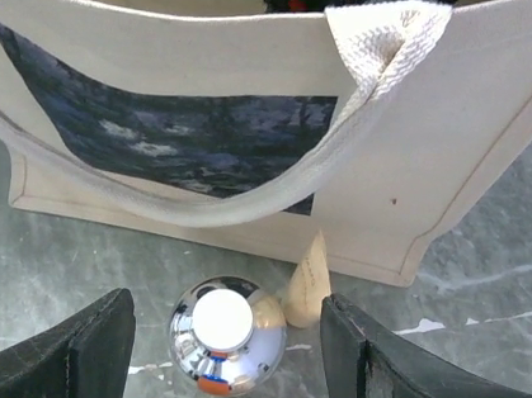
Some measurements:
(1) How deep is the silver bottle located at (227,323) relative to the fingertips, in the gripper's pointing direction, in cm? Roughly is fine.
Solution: Approx. 4 cm.
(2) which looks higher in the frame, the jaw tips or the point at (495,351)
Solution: The jaw tips.
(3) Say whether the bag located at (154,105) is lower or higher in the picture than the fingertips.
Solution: Higher.
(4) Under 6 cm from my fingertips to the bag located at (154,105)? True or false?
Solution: false
